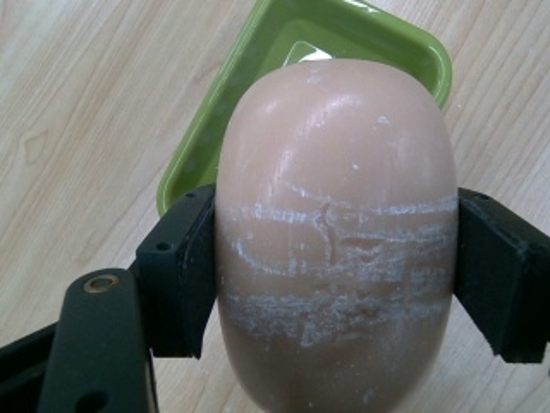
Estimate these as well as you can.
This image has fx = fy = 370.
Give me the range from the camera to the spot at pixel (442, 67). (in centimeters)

about 15.1 centimeters

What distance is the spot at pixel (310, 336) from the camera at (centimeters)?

about 7.1 centimeters

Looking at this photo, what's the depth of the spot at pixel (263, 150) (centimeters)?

about 6.9 centimeters

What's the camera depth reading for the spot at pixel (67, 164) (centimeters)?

about 20.5 centimeters

